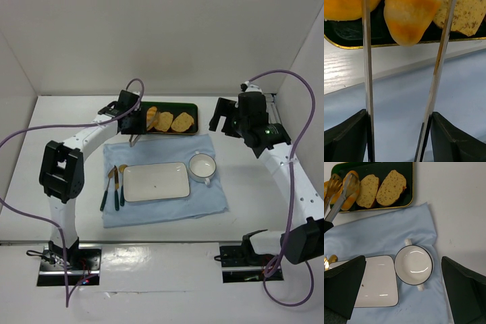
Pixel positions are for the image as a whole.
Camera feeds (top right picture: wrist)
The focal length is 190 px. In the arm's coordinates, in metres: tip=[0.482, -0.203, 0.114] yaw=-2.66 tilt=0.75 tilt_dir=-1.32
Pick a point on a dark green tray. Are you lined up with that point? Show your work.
Dark green tray: at (349, 42)
Where the gripper would land if lowered straight down: (387, 96)
Error right in the image ≈ -0.042 m
Error up in the image ≈ 0.062 m
Image right, in the arm's axes = (cos(yaw), sin(yaw)) = (cos(-2.66), sin(-2.66)) = (-0.886, -0.463)
Image up, in the arm's axes = (-sin(yaw), cos(yaw)) = (0.463, -0.886)
Move = error right × image right + error up × image up = -0.042 × (-0.886, -0.463) + 0.062 × (0.463, -0.886) = (0.066, -0.035) m
Goal = tip + move = (0.482, -0.203) + (0.066, -0.035) = (0.548, -0.238) m
Length of the move = √(0.066² + (-0.035)²) = 0.075 m
Lined up (within 0.02 m)? 0.075 ≥ 0.02, so no
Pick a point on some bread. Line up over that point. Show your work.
Bread: at (411, 6)
Where the gripper would land if lowered straight down: (387, 96)
Error right in the image ≈ 0.016 m
Error up in the image ≈ 0.091 m
Image right, in the arm's axes = (cos(yaw), sin(yaw)) = (cos(-2.66), sin(-2.66)) = (-0.886, -0.463)
Image up, in the arm's axes = (-sin(yaw), cos(yaw)) = (0.463, -0.886)
Move = error right × image right + error up × image up = 0.016 × (-0.886, -0.463) + 0.091 × (0.463, -0.886) = (0.028, -0.088) m
Goal = tip + move = (0.482, -0.203) + (0.028, -0.088) = (0.510, -0.291) m
Length of the move = √(0.028² + (-0.088)²) = 0.092 m
Lined up before the move (within 0.02 m)? 0.092 ≥ 0.02, so no
